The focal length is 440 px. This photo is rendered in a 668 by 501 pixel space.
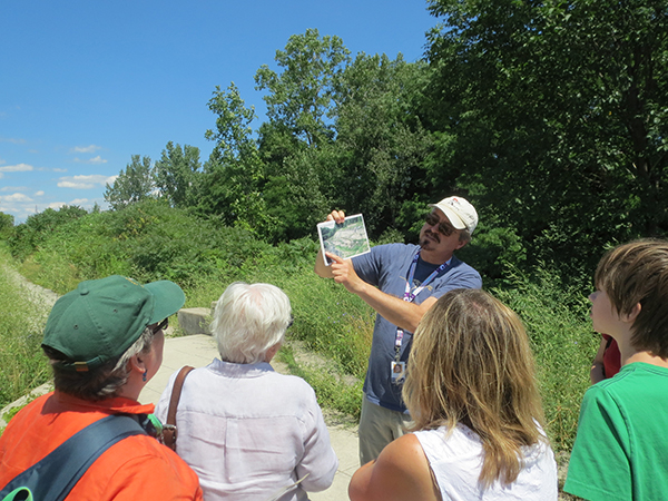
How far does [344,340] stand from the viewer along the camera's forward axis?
545 cm

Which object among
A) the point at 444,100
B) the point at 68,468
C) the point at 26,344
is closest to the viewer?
the point at 68,468

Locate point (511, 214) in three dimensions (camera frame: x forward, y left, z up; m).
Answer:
(9.79, -3.93, 0.80)

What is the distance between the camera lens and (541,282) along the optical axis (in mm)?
7270

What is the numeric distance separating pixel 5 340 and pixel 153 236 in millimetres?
9460

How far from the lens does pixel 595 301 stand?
4.87 ft

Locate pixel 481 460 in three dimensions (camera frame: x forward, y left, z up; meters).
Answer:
(1.18, -0.39, -0.56)

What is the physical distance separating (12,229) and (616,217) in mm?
30527

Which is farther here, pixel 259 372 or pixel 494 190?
pixel 494 190

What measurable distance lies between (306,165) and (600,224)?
1791cm

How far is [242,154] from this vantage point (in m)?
28.1

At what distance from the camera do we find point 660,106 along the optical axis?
805 cm

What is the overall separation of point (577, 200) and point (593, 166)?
786 mm

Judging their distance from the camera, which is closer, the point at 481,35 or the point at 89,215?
the point at 481,35

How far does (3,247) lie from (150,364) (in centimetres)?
2770

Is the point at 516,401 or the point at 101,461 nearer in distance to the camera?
the point at 101,461

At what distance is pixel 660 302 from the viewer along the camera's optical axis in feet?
4.13

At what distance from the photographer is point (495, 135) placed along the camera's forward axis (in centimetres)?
1070

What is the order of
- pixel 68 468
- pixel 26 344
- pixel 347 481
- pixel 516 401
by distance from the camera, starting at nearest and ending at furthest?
pixel 68 468 < pixel 516 401 < pixel 347 481 < pixel 26 344

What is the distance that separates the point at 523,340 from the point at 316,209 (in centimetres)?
2296

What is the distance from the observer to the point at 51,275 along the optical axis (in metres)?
13.5

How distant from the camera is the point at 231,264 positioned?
12.5 m

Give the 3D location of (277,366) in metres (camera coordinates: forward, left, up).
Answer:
(5.53, 0.70, -1.45)
